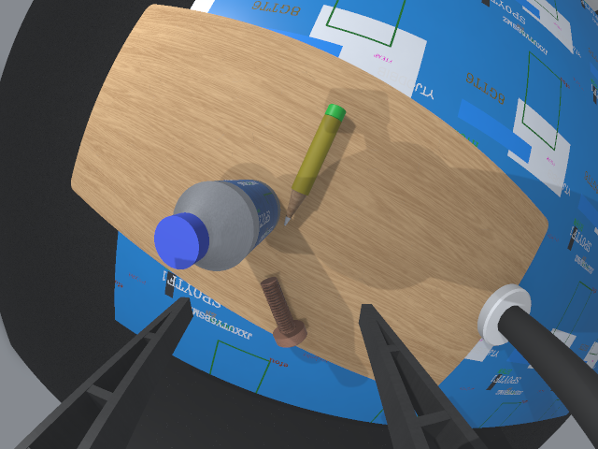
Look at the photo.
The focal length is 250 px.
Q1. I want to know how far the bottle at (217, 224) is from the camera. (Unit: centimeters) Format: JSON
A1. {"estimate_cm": 14.5}

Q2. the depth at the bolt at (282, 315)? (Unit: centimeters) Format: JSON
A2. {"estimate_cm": 26.1}

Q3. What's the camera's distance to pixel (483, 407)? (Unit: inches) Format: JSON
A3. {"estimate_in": 11.6}

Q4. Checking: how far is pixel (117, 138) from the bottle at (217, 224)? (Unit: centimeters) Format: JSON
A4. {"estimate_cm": 26.7}

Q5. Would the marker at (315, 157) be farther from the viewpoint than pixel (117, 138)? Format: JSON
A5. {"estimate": false}

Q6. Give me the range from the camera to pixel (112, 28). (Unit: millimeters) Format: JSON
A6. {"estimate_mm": 1041}

